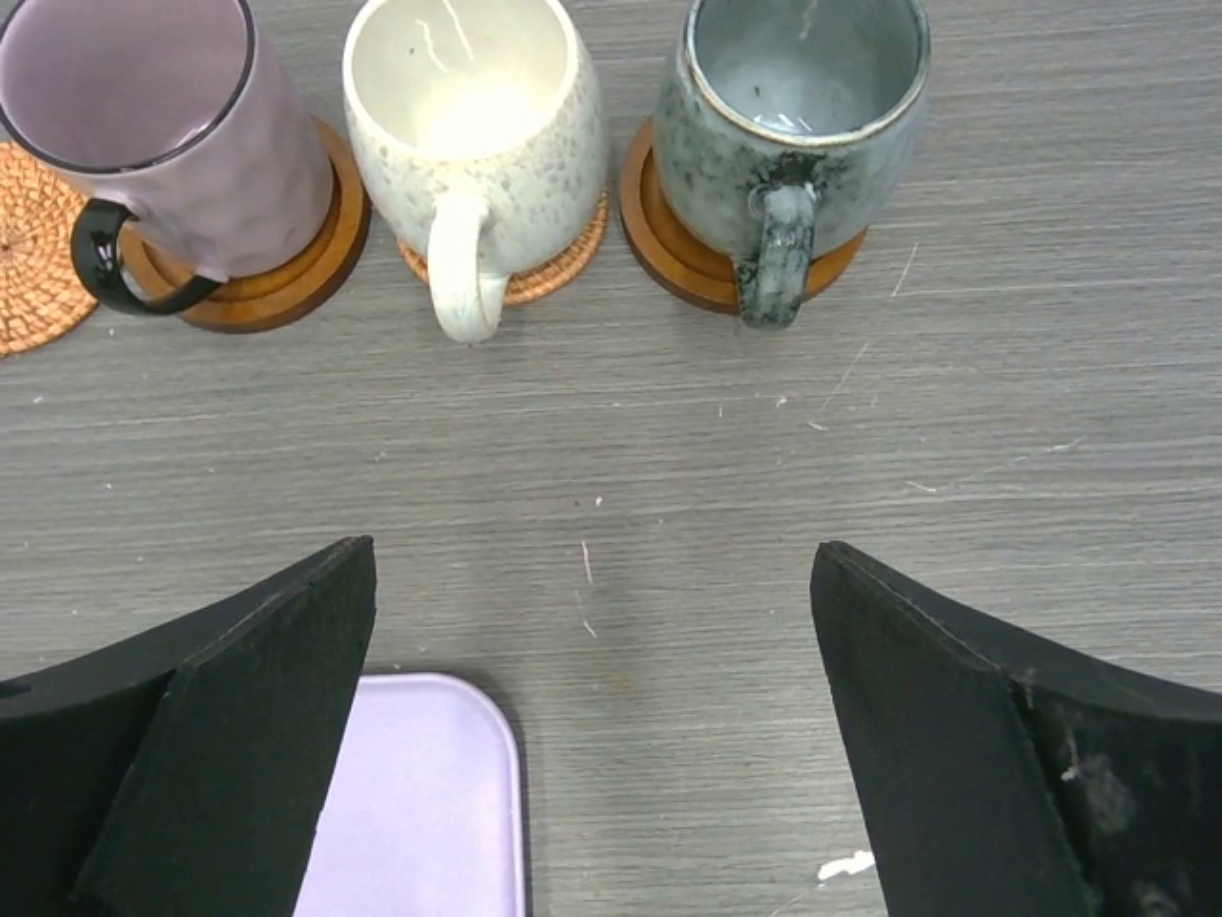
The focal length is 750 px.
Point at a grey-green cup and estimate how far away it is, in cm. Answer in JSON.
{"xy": [791, 104], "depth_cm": 30.0}
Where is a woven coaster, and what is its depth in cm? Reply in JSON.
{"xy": [44, 300], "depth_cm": 32.9}
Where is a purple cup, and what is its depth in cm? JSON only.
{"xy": [163, 106], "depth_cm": 29.9}
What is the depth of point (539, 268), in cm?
32.2
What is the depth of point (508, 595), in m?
0.300
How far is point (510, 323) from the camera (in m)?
0.325
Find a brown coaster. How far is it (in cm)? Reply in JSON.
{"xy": [673, 256], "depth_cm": 31.7}
